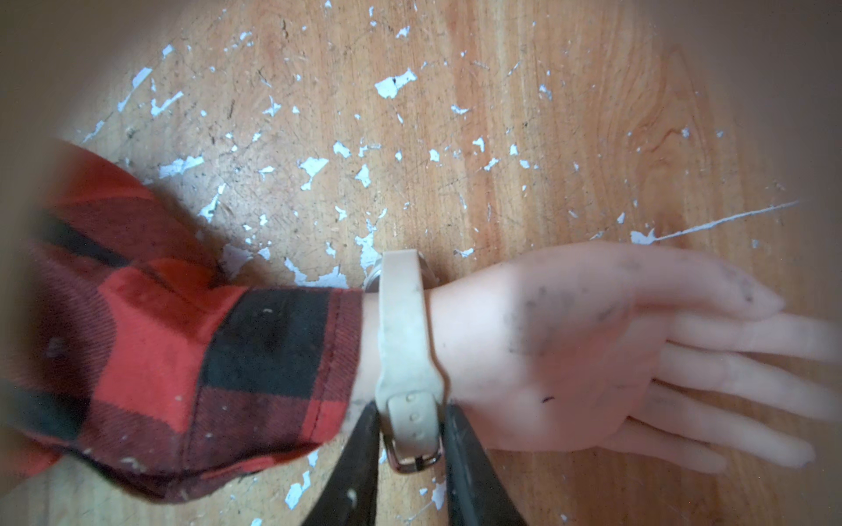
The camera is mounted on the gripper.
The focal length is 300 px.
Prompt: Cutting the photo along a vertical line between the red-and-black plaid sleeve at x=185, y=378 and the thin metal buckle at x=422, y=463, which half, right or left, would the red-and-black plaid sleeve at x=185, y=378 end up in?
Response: left

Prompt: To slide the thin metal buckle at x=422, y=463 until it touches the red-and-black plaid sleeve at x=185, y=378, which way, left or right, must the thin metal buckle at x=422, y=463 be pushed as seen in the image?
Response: left

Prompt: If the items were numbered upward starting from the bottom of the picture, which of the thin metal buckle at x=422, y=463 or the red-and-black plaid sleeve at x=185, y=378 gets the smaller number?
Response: the thin metal buckle

